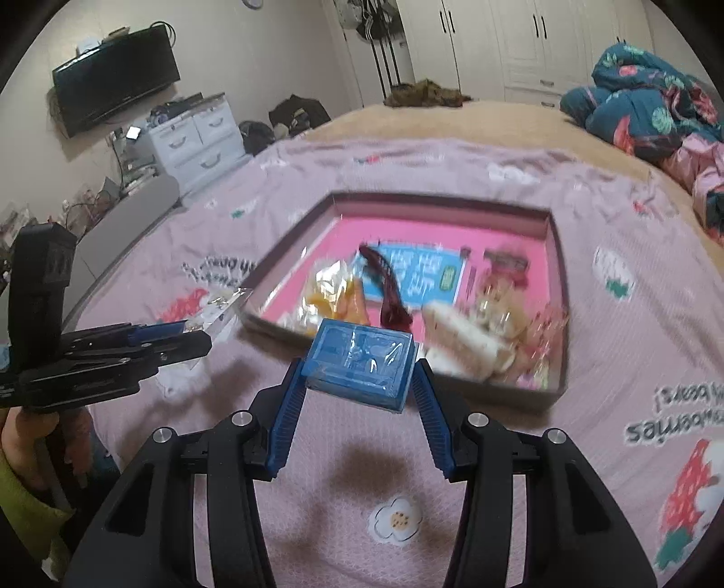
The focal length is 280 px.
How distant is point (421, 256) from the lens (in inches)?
11.77

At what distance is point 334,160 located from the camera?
56.3 centimetres

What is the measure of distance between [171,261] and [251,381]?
35.1 centimetres

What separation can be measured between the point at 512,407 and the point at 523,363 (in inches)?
1.53

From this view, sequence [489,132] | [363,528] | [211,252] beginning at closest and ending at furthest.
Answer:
[363,528] < [211,252] < [489,132]

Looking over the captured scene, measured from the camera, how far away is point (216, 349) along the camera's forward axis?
26.9 centimetres

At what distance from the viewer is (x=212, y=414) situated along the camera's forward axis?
0.209 m

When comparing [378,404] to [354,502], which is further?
[354,502]

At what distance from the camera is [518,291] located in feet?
0.782

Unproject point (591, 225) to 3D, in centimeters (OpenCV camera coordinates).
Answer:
(30.9, -9.6, 26.4)

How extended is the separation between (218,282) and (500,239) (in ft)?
1.231

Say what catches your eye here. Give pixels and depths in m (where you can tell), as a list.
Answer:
- wall television [115, 78]
- dark red clip [391, 298]: 0.231 m
- small blue box [359, 364]: 0.107 m
- shallow tray [555, 255]: 0.230 m

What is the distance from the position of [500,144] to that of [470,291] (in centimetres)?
54.4

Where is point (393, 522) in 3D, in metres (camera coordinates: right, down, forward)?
(0.022, 0.143, 0.132)

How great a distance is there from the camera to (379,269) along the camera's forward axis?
0.263m

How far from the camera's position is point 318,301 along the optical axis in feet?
0.829

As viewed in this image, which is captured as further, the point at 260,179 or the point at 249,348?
the point at 260,179

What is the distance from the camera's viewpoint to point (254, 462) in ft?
0.193
